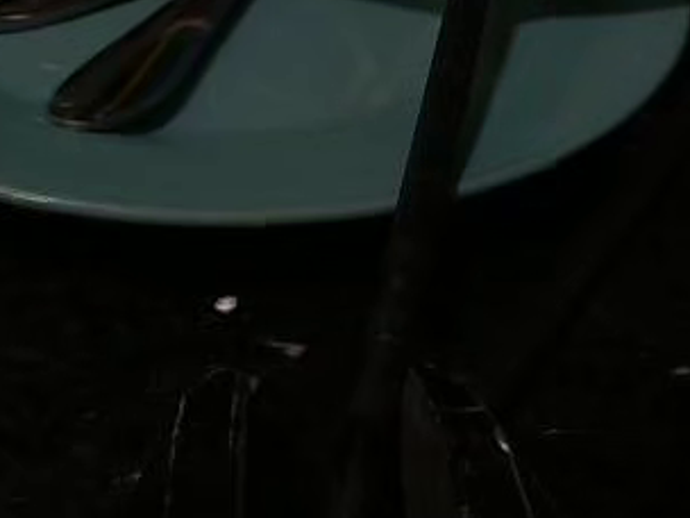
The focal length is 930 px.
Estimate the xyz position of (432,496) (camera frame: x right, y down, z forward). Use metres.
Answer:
(0.008, 0.023, 0.091)

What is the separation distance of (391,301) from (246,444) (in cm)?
3.9

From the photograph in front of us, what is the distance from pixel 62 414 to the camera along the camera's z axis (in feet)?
0.37

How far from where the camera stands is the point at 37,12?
0.523 feet

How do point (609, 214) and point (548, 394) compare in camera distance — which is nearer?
point (548, 394)

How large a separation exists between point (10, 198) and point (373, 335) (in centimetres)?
5.2

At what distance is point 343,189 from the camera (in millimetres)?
128

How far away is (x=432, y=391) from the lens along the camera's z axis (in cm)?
10.5

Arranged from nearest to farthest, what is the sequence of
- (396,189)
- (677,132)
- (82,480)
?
(82,480) → (396,189) → (677,132)

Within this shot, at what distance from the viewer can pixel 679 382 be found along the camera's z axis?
5.17 inches

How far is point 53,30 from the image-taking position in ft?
0.53

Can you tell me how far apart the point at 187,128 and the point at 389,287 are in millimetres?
45

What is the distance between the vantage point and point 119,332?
123mm

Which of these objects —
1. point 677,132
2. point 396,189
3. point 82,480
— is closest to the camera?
point 82,480

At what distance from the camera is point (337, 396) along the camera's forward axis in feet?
0.39

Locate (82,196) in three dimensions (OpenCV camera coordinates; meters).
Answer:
(-0.034, -0.008, 0.116)

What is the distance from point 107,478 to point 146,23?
0.274 ft

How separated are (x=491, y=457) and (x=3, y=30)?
117mm

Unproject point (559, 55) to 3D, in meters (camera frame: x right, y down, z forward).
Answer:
(0.038, -0.036, 0.162)

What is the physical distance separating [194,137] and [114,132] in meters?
0.01

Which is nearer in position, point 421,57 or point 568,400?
point 568,400

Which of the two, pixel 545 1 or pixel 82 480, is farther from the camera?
pixel 545 1

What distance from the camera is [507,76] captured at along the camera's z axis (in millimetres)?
158
